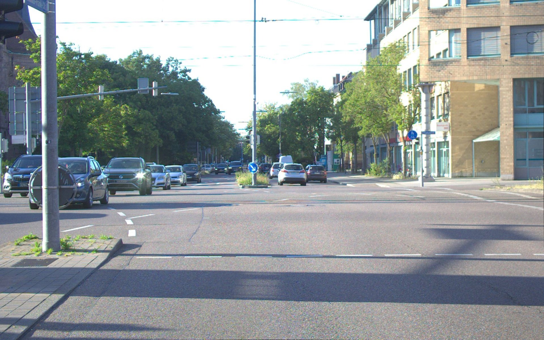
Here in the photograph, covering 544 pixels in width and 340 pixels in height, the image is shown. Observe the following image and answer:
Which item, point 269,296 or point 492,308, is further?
point 269,296

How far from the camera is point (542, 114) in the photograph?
6517cm

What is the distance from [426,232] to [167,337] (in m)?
10.2

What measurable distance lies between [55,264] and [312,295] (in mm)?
4265

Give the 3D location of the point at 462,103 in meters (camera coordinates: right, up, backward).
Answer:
(15.16, 4.93, -76.50)

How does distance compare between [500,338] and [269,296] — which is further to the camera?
[269,296]

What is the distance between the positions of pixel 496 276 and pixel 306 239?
16.2 ft

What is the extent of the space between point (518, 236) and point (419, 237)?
5.98 ft

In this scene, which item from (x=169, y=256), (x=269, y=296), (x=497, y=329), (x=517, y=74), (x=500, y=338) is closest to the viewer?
(x=500, y=338)

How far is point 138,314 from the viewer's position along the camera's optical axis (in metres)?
9.05

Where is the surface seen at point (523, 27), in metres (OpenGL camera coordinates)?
(16.91, 9.25, -64.90)

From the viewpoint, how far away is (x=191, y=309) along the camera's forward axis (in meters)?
9.31

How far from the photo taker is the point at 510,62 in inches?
2559

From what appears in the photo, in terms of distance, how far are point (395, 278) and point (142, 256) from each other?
4.15m

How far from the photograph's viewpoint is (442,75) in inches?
2626

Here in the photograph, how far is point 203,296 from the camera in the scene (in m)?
10.1

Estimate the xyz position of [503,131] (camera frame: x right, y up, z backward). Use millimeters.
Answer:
(17783, 2647, -74115)

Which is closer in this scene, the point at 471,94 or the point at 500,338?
the point at 500,338

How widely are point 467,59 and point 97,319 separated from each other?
59.7 metres

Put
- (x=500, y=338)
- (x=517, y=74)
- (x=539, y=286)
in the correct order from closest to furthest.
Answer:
(x=500, y=338), (x=539, y=286), (x=517, y=74)

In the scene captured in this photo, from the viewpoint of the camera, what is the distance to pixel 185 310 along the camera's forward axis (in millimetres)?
9234

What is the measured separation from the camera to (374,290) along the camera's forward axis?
34.7 feet

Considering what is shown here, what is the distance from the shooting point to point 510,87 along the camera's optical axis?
64983mm
